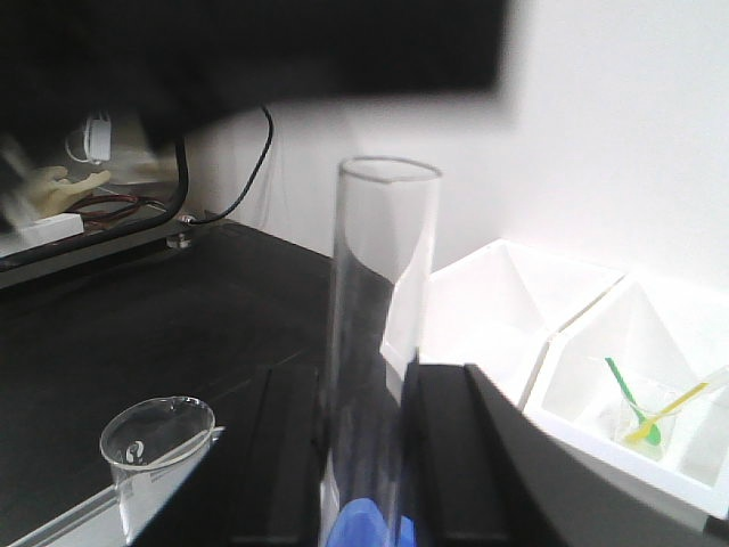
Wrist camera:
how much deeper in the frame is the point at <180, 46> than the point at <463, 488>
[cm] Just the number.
5
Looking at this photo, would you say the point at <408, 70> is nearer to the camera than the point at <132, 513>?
yes
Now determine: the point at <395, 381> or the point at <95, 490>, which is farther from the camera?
point at <95, 490>
